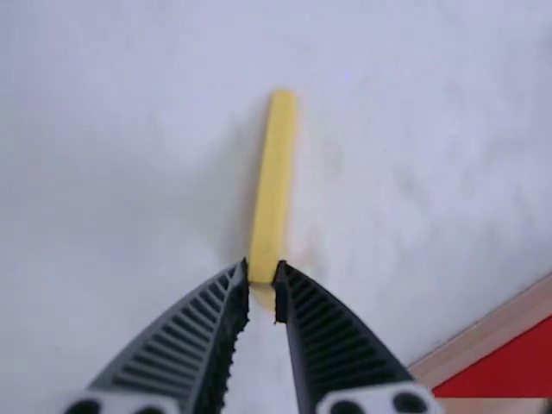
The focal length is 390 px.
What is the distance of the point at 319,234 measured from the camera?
16.0 centimetres

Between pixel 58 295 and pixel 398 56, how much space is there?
17.2cm

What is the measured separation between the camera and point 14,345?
0.189 m

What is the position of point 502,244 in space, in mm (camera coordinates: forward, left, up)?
(161, -93, -16)

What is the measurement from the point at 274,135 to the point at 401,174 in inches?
2.03

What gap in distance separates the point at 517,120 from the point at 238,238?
0.114m

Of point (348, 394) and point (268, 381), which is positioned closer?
point (348, 394)

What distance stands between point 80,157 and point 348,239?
110 millimetres

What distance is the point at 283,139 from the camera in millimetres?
137

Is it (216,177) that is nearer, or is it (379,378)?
(379,378)

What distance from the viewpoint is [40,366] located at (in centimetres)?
19.5

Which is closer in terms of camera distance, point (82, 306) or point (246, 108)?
point (246, 108)

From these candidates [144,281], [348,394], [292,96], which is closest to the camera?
[348,394]

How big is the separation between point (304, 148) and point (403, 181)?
1.59 inches

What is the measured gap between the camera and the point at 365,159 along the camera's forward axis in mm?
147

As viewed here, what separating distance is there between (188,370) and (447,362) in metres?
0.147

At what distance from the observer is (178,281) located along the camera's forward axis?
0.172 m

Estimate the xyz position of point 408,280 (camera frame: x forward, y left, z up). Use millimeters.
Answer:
(169, -57, -32)

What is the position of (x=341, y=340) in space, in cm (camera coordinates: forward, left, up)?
(9.3, -1.6, -3.2)

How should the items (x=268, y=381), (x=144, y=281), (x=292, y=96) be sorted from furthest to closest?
(x=268, y=381) → (x=144, y=281) → (x=292, y=96)

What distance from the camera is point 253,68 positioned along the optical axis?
135 mm

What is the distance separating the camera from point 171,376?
82 millimetres

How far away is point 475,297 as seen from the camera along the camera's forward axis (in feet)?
0.564
